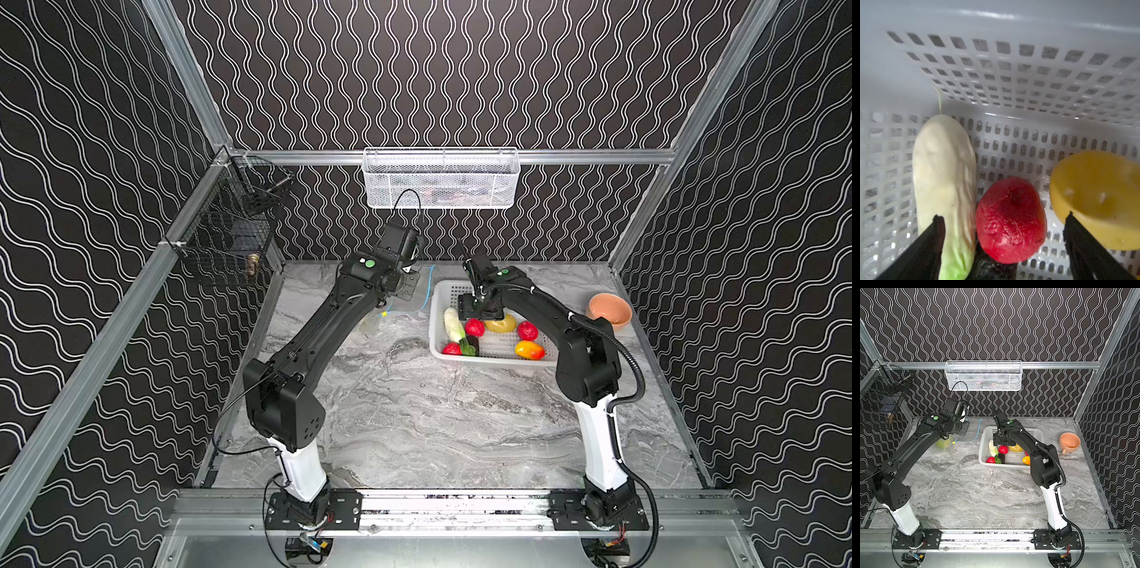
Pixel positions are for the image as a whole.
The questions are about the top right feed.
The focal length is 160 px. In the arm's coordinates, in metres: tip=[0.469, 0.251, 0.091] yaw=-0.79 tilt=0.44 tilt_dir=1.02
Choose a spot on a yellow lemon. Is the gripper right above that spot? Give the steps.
Yellow lemon: at (1111, 198)
Where the gripper would land: (1005, 211)
Error right in the image ≈ 0.071 m
Error up in the image ≈ 0.011 m
Image right, in the arm's axes = (cos(yaw), sin(yaw)) = (cos(-0.79), sin(-0.79)) = (0.704, -0.710)
Image up, in the arm's axes = (-sin(yaw), cos(yaw)) = (0.710, 0.704)
Move = error right × image right + error up × image up = 0.071 × (0.704, -0.710) + 0.011 × (0.710, 0.704) = (0.058, -0.043) m
New position = tip + move = (0.469, 0.251) + (0.058, -0.043) = (0.527, 0.208) m
Distance to move = √(0.058² + (-0.043)²) = 0.072 m
Lined up (within 0.02 m)? 0.072 ≥ 0.02, so no
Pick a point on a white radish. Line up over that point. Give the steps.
White radish: at (944, 174)
Where the gripper would land: (1005, 211)
Error right in the image ≈ -0.048 m
Error up in the image ≈ 0.021 m
Image right, in the arm's axes = (cos(yaw), sin(yaw)) = (cos(-0.79), sin(-0.79)) = (0.704, -0.710)
Image up, in the arm's axes = (-sin(yaw), cos(yaw)) = (0.710, 0.704)
Move = error right × image right + error up × image up = -0.048 × (0.704, -0.710) + 0.021 × (0.710, 0.704) = (-0.019, 0.049) m
New position = tip + move = (0.469, 0.251) + (-0.019, 0.049) = (0.450, 0.300) m
Distance to move = √((-0.019)² + 0.049²) = 0.053 m
Lined up before the move (within 0.02 m)? 0.053 ≥ 0.02, so no
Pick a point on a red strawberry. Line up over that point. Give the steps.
Red strawberry: at (1011, 220)
Where the gripper would land: (1005, 211)
Error right in the image ≈ 0.004 m
Error up in the image ≈ -0.006 m
Image right, in the arm's axes = (cos(yaw), sin(yaw)) = (cos(-0.79), sin(-0.79)) = (0.704, -0.710)
Image up, in the arm's axes = (-sin(yaw), cos(yaw)) = (0.710, 0.704)
Move = error right × image right + error up × image up = 0.004 × (0.704, -0.710) + (-0.006) × (0.710, 0.704) = (-0.001, -0.007) m
New position = tip + move = (0.469, 0.251) + (-0.001, -0.007) = (0.468, 0.244) m
Distance to move = √((-0.001)² + (-0.007)²) = 0.007 m
Lined up before the move (within 0.02 m)? 0.007 < 0.02, so yes
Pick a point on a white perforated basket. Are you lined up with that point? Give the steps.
White perforated basket: at (861, 61)
Where the gripper would land: (1005, 211)
Error right in the image ≈ -0.074 m
Error up in the image ≈ 0.089 m
Image right, in the arm's axes = (cos(yaw), sin(yaw)) = (cos(-0.79), sin(-0.79)) = (0.704, -0.710)
Image up, in the arm's axes = (-sin(yaw), cos(yaw)) = (0.710, 0.704)
Move = error right × image right + error up × image up = -0.074 × (0.704, -0.710) + 0.089 × (0.710, 0.704) = (0.011, 0.115) m
New position = tip + move = (0.469, 0.251) + (0.011, 0.115) = (0.480, 0.366) m
Distance to move = √(0.011² + 0.115²) = 0.116 m
Lined up (within 0.02 m)? 0.116 ≥ 0.02, so no
